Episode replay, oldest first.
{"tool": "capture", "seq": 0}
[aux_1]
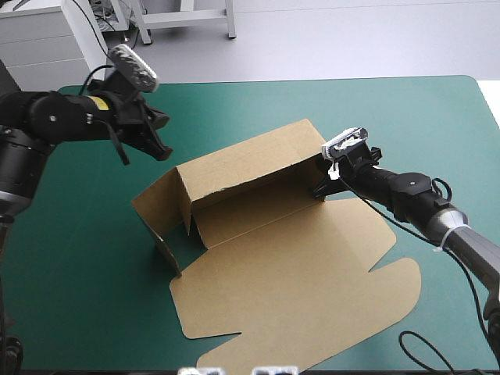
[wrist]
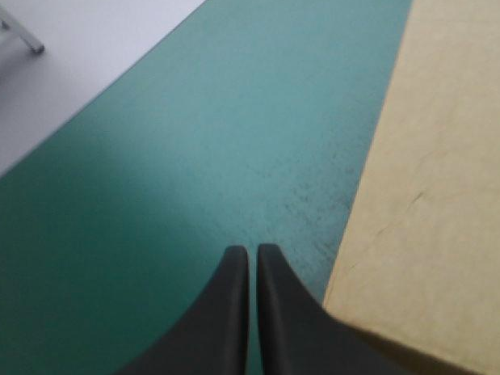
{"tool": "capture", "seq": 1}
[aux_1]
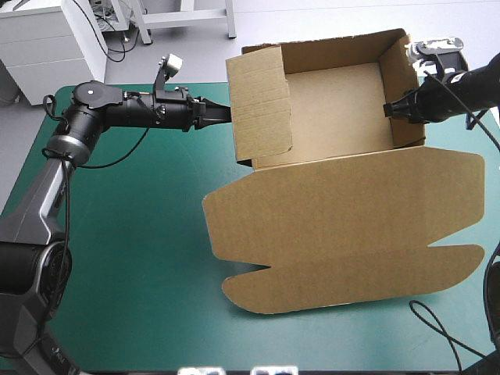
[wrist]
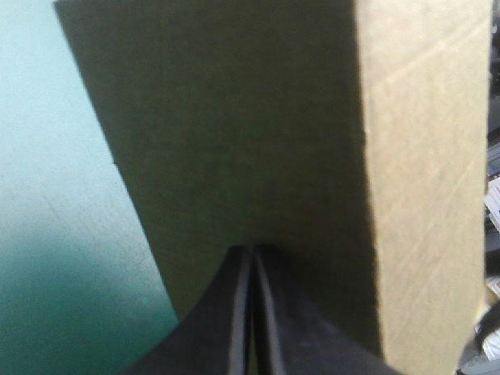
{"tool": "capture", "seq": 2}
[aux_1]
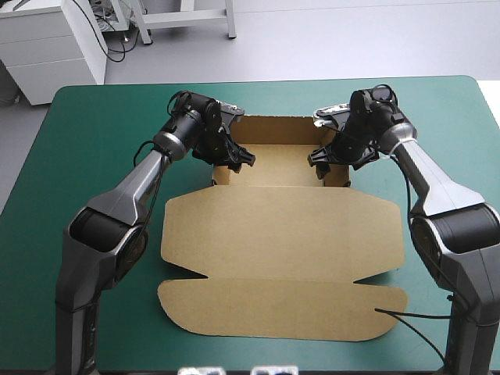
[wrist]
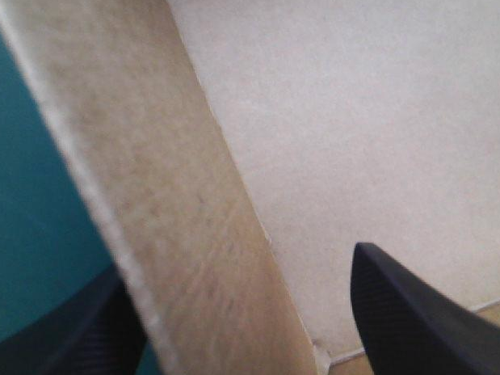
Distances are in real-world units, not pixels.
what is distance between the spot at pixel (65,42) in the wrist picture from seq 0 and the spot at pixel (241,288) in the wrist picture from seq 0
Around 0.646 m.
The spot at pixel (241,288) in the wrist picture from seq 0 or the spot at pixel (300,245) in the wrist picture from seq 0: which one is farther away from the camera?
Farther: the spot at pixel (300,245) in the wrist picture from seq 0
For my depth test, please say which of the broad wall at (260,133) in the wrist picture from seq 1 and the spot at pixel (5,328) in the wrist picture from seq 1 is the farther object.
I'd go with the spot at pixel (5,328) in the wrist picture from seq 1.
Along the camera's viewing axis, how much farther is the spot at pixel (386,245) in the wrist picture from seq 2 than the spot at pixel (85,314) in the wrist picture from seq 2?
Around 0.093 m deeper.
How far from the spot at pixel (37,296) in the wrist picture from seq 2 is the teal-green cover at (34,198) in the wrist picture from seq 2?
Roughly 0.043 m.
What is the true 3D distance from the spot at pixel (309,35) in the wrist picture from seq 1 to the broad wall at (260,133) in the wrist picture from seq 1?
Straight line: 0.028 m.
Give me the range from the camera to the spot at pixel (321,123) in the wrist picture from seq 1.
Close to 0.091 m.
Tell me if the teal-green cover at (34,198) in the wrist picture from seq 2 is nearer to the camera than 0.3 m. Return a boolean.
True
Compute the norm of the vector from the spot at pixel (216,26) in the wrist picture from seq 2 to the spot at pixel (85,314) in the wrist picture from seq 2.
That's roughly 0.121 m.
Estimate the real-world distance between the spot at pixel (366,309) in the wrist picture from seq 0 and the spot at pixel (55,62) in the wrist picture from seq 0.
I'd say 0.640 m.
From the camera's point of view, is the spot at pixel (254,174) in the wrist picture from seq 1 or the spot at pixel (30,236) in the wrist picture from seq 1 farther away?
The spot at pixel (30,236) in the wrist picture from seq 1 is farther.
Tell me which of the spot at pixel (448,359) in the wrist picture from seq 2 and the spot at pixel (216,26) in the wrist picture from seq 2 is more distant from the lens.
The spot at pixel (216,26) in the wrist picture from seq 2 is the more distant one.
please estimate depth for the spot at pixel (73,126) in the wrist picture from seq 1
Somewhere near 0.423 m.
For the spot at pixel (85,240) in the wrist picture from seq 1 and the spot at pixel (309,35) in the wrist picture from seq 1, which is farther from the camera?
The spot at pixel (85,240) in the wrist picture from seq 1, it's more distant.
